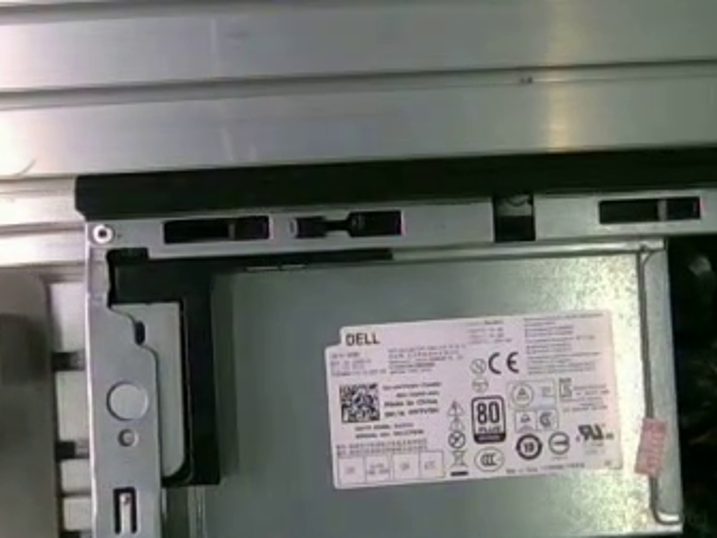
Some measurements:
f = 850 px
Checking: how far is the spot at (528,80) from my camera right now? 40.1 centimetres
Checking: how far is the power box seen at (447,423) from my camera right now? 22.5 centimetres
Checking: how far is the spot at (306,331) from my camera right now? 22.1 centimetres
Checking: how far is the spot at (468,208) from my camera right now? 21.9 centimetres
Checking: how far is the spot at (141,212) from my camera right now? 20.9 centimetres
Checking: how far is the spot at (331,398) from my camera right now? 22.1 centimetres
